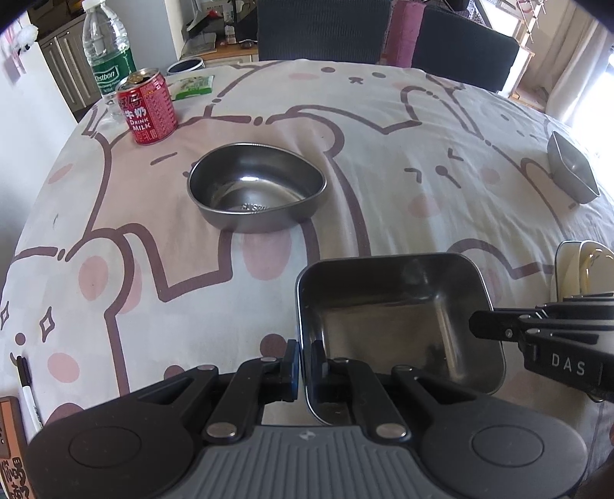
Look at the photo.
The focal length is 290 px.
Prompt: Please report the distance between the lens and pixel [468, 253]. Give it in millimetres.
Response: Roughly 254 millimetres from the viewpoint.

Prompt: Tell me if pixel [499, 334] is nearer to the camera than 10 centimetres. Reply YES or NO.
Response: NO

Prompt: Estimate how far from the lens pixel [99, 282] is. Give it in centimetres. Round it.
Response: Around 23 centimetres.

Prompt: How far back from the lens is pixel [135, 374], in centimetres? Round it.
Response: 20 centimetres.

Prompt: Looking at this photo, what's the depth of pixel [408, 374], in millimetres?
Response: About 87 millimetres from the camera.

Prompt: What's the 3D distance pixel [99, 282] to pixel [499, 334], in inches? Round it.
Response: They're about 13 inches apart.

